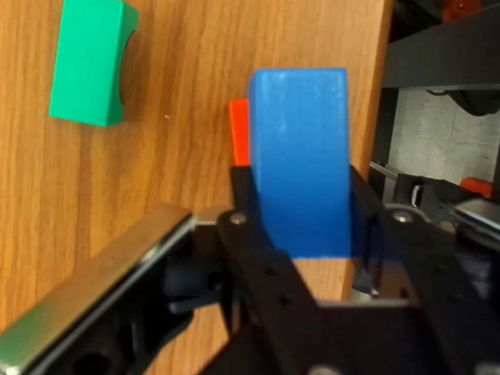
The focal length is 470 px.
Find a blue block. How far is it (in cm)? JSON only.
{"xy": [301, 150], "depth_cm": 15.3}
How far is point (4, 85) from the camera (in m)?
0.259
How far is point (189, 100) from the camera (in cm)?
25.1
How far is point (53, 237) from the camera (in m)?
0.265
